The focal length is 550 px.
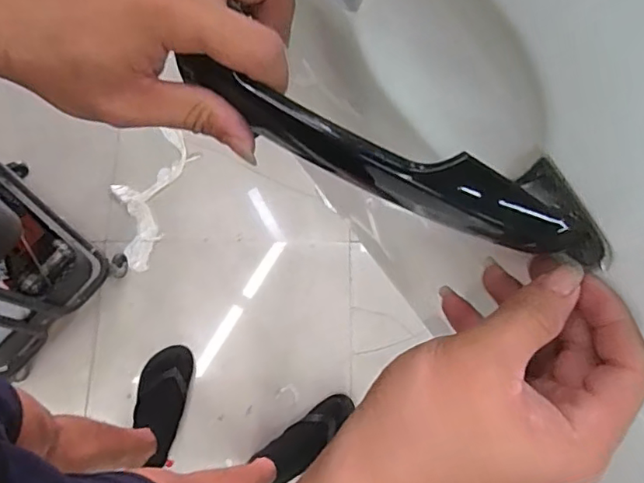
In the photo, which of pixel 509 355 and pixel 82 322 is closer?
pixel 509 355

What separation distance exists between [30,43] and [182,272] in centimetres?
117.8

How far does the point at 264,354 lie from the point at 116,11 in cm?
120.6

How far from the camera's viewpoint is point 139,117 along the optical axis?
253mm

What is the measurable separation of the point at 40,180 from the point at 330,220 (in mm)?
906

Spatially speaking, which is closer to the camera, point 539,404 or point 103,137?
point 539,404

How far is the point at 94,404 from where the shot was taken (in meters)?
1.28

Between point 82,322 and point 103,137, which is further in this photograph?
point 103,137

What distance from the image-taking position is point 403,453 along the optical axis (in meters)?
0.21

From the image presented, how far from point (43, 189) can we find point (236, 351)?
0.81 metres

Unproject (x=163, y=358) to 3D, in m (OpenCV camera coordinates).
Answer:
(-0.366, 0.271, 1.282)

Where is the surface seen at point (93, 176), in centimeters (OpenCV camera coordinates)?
(-69.9, -19.7, 169.4)

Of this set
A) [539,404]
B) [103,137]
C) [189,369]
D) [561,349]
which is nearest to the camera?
[539,404]

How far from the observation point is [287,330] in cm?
137.7

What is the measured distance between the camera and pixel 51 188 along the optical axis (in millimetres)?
1674

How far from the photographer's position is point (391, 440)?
21.6 cm

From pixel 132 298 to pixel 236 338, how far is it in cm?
27.3

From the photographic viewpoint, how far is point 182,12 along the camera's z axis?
222 millimetres

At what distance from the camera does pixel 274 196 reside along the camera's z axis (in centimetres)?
140.6

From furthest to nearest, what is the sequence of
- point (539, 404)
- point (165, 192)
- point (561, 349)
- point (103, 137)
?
point (103, 137) > point (165, 192) > point (561, 349) > point (539, 404)

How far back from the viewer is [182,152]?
1450 millimetres

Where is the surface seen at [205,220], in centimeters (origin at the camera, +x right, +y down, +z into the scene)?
(-29.3, -5.3, 139.1)

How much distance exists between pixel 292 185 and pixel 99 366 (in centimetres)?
63.5
